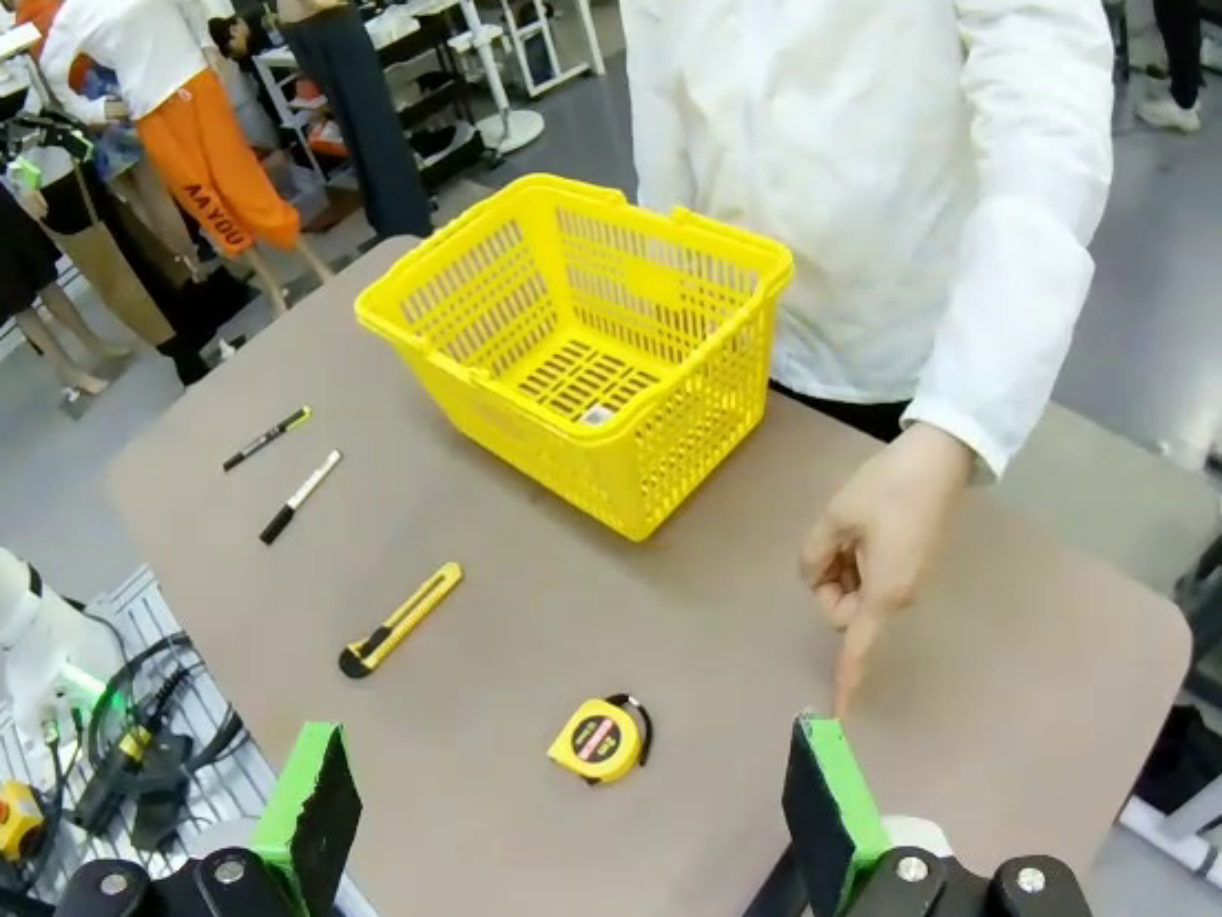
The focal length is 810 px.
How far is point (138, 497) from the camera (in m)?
0.97
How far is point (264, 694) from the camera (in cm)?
71.7
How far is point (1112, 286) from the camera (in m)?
1.99
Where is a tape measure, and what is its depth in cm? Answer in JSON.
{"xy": [609, 734], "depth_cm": 58.9}
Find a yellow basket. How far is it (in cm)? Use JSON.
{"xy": [589, 335], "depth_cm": 90.1}
